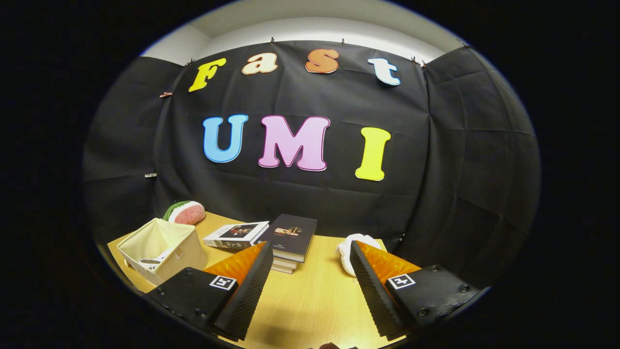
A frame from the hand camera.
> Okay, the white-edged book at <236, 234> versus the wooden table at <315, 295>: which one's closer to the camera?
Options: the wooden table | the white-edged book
the wooden table
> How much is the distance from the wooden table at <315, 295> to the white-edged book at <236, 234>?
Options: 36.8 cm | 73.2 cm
36.8 cm
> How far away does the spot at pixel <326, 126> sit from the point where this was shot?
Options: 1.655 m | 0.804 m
0.804 m
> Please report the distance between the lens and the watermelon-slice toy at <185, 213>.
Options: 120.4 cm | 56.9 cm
56.9 cm
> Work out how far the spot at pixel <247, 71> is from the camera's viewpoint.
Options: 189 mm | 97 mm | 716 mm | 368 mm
716 mm
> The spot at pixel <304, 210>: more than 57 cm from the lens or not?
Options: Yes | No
Yes
